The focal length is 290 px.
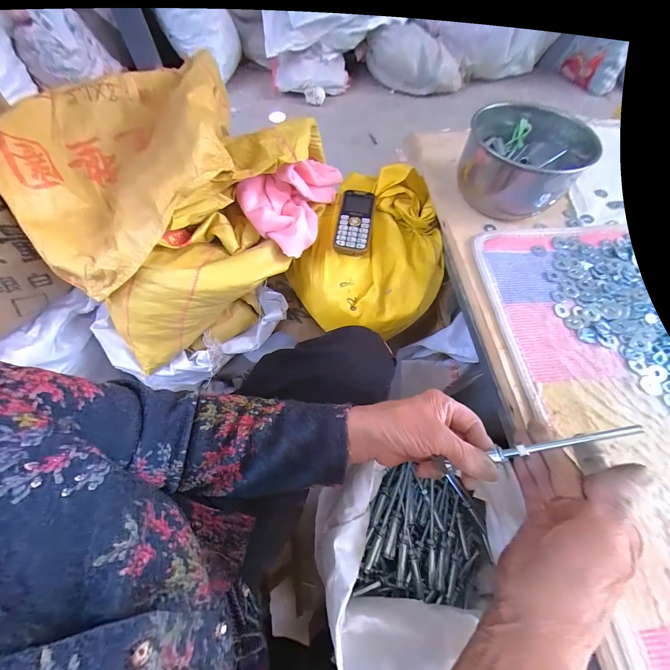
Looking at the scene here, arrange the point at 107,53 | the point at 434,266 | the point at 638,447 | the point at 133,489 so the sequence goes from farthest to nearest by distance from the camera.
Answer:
the point at 107,53
the point at 434,266
the point at 638,447
the point at 133,489

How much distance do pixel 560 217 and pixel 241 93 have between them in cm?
187.5

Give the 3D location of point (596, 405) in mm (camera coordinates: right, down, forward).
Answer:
(280, 76, 307)

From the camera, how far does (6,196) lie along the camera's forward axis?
0.337 m

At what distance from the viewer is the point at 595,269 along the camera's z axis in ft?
1.303

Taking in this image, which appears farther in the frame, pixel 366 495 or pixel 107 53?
pixel 107 53

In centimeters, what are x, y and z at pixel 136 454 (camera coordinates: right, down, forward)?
(-17.4, 10.5, 25.1)

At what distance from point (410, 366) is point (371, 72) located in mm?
2243

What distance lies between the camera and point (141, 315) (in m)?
0.424

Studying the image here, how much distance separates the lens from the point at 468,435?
279 millimetres

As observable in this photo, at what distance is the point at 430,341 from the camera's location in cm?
54.3

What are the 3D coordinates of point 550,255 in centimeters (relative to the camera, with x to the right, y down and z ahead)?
(30.8, -11.4, 41.0)

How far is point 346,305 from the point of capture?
469mm

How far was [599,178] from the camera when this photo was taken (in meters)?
0.514

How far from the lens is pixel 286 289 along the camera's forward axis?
0.548 metres

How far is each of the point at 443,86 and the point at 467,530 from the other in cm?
277.2

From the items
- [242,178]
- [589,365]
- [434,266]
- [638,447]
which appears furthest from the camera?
[434,266]

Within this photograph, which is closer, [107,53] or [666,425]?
[666,425]

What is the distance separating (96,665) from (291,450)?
16.4 centimetres

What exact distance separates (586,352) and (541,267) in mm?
128

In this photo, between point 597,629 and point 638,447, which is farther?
point 638,447

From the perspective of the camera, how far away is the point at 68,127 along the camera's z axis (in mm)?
405

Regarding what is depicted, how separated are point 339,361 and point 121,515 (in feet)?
0.743
